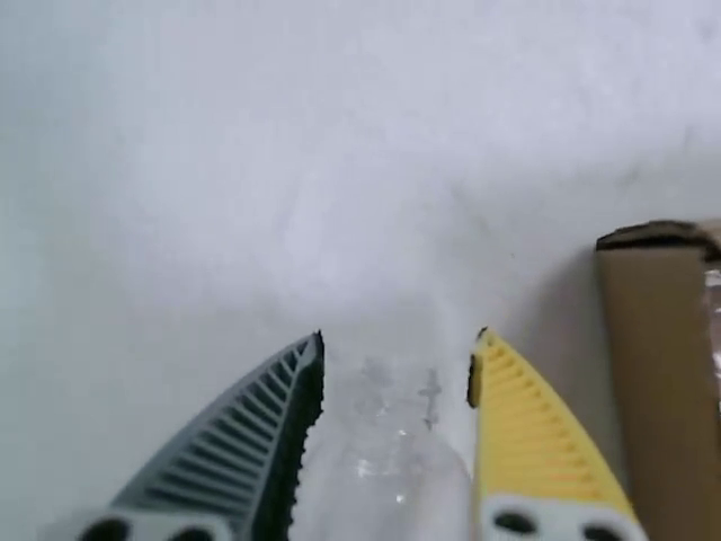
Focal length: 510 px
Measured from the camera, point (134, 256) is 144 millimeters away.
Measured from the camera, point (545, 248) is 137 millimeters away.
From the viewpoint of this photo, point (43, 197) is 145 millimeters away.
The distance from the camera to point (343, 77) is 140 millimeters.
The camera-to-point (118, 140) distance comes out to 144 millimeters.
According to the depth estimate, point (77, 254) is 145 millimeters from the camera.
